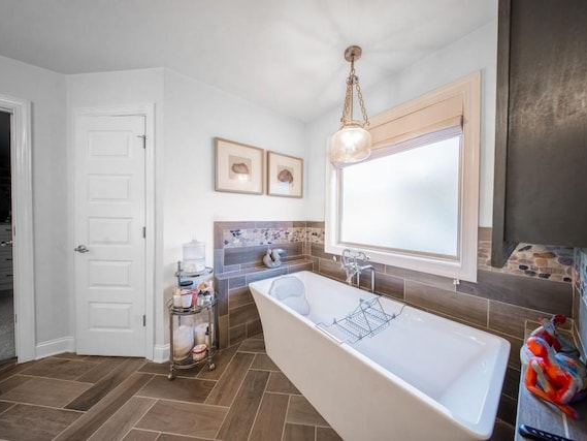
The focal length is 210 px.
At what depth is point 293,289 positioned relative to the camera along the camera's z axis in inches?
89.1

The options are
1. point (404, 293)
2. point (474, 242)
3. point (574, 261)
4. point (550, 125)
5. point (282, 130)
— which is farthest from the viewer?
point (282, 130)

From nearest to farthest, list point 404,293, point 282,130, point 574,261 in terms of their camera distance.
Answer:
point 574,261 < point 404,293 < point 282,130

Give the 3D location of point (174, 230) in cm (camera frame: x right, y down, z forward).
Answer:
(-104, 9, 194)

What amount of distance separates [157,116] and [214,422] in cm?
232

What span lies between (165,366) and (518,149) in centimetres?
252

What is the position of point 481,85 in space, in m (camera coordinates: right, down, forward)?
(1.23, -0.88, 1.30)

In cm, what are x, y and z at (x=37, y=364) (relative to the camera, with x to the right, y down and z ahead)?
(-210, 119, 187)

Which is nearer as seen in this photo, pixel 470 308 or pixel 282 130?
pixel 470 308

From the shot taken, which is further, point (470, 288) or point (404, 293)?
point (404, 293)

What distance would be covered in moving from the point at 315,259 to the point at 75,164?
2.49m

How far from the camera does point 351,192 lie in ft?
7.66

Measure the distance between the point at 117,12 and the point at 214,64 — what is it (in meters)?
0.61

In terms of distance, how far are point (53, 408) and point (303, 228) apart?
8.01 ft

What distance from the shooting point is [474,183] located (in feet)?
4.38

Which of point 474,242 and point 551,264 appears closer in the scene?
point 551,264

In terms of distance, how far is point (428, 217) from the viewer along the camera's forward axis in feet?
5.55

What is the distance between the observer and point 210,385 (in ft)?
5.30

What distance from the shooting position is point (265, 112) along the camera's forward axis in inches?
96.5

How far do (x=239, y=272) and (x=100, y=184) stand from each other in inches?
56.9

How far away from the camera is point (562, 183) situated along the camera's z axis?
349 millimetres

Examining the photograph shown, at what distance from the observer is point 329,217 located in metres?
2.45

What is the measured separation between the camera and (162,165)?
1877 millimetres
